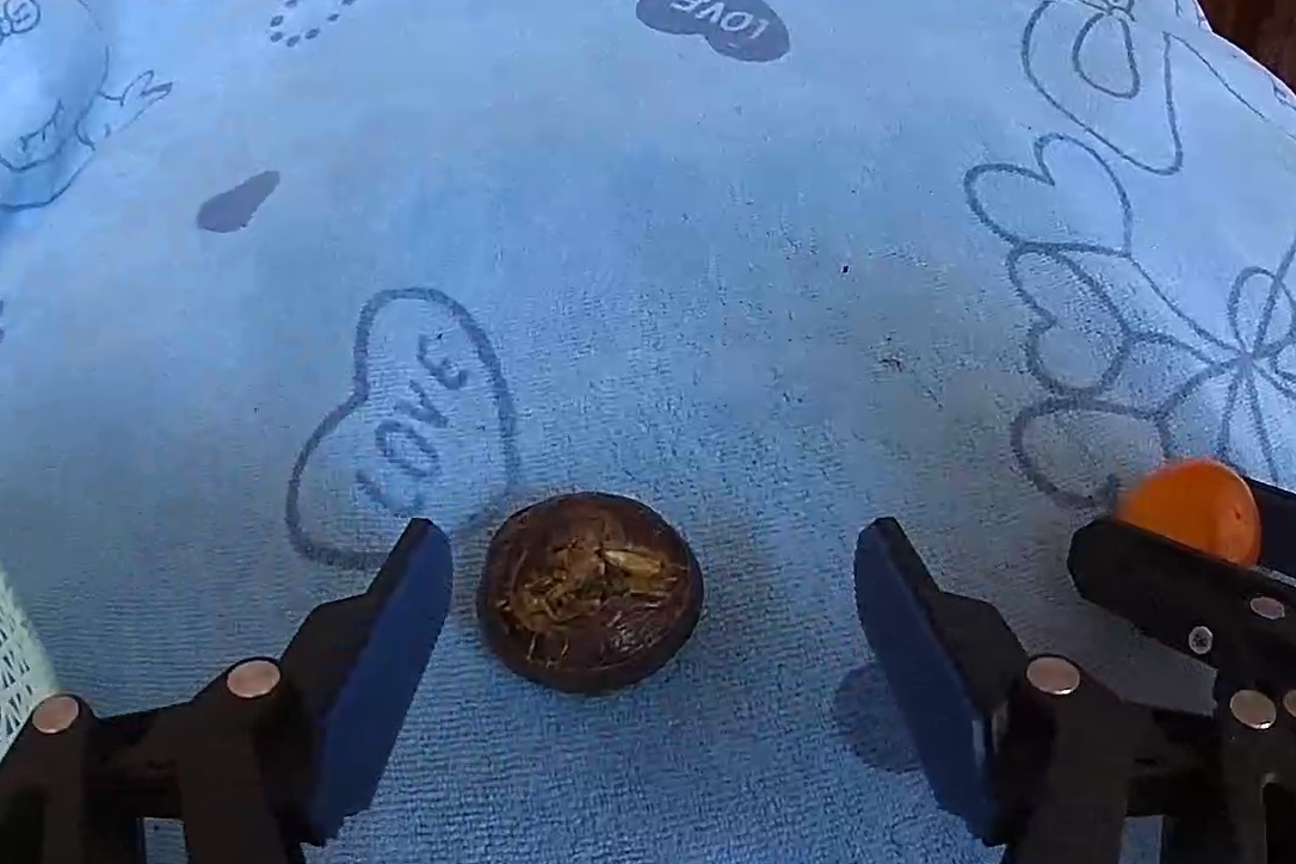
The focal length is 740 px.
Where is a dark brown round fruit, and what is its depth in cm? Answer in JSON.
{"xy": [590, 588], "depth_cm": 12.3}
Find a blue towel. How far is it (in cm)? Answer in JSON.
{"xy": [655, 230], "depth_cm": 21.2}
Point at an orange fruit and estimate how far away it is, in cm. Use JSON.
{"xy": [1191, 508], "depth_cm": 12.1}
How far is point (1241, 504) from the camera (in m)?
0.118
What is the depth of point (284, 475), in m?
0.158
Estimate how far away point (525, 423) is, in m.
0.172
